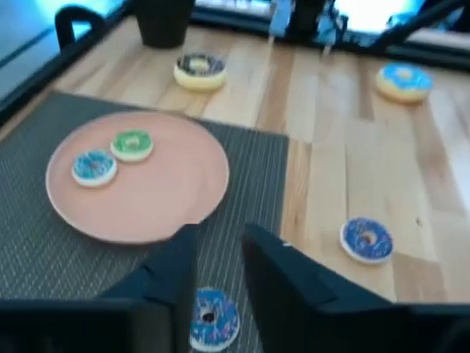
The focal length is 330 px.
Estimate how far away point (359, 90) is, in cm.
54.3
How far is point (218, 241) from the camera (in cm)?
33.1
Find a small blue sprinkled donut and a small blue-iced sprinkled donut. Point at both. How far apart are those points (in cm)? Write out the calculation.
Small blue sprinkled donut: at (93, 165), depth: about 36.6 cm
Small blue-iced sprinkled donut: at (366, 241), depth: about 32.3 cm
Difference in the image plane: about 29.2 cm
Depth difference = 36.6 - 32.3 = 4.3 cm
Distance = sqrt(difference in the image plane^2 + depth difference^2) = sqrt(29.2^2 + 4.3^2) = 29.5 cm
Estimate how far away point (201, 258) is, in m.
0.32
